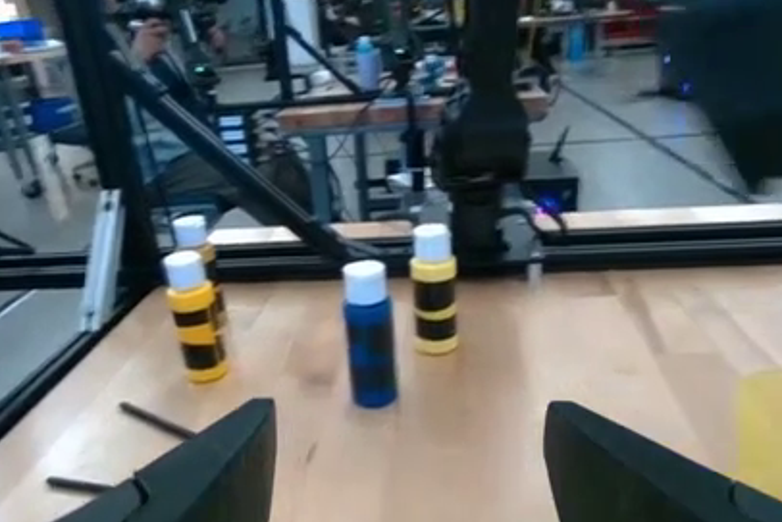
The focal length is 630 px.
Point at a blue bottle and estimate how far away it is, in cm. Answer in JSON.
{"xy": [368, 305], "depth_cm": 40.8}
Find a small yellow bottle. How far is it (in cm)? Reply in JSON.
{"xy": [189, 293], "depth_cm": 46.5}
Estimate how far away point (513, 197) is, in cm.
63.5
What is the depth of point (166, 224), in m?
0.695
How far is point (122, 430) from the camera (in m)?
0.443
